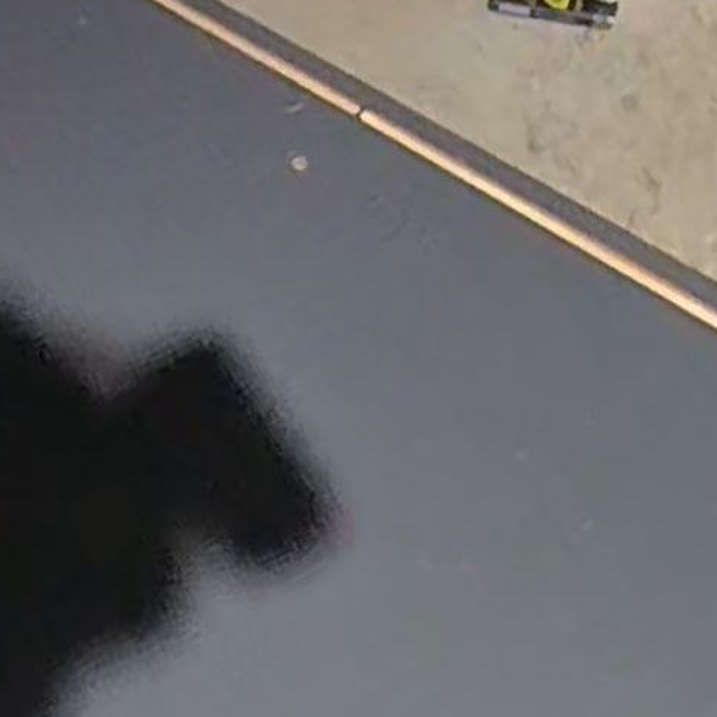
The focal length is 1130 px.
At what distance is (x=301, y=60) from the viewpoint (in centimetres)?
67.2

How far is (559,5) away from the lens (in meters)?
0.777

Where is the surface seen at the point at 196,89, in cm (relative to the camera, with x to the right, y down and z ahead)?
(-10.0, -16.6, 69.0)

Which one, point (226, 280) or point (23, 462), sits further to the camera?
point (226, 280)

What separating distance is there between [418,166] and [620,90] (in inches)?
6.29

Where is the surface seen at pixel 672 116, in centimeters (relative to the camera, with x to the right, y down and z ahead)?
(19.2, -14.9, 71.7)

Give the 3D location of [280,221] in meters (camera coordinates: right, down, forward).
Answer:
(-0.047, -0.083, 0.681)

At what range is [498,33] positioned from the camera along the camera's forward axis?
0.768 m

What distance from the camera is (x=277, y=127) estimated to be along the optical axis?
0.680 metres

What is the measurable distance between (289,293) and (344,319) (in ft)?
0.122

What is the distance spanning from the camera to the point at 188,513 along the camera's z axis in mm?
549

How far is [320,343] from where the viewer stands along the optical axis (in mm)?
680

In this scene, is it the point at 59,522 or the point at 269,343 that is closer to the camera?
the point at 59,522

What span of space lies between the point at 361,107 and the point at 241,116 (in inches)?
2.92

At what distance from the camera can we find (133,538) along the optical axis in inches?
21.50

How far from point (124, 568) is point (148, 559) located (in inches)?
0.51

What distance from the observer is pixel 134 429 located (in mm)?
559

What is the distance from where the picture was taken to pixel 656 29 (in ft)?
2.533

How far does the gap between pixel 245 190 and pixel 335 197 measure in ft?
0.188

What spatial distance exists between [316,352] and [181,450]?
151mm
